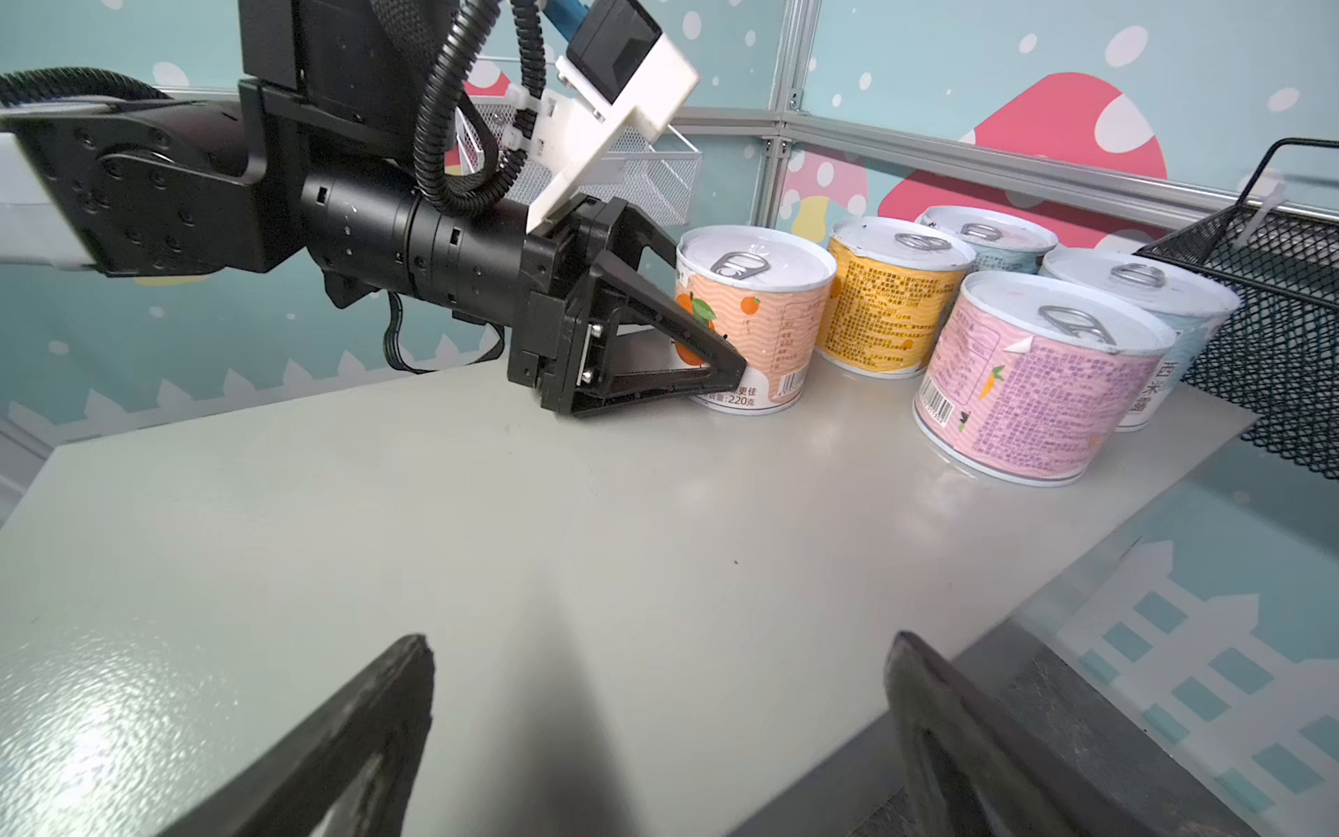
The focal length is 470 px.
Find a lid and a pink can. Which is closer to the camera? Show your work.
Lid: at (746, 257), depth ≈ 22.5 cm
Pink can: at (1048, 353), depth ≈ 17.7 cm
Comparison: 17.7 < 22.5
Closer: pink can
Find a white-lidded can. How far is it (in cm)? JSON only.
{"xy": [1188, 300], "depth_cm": 21.4}
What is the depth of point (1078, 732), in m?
0.458
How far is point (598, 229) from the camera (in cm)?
22.0
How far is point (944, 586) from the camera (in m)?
0.160
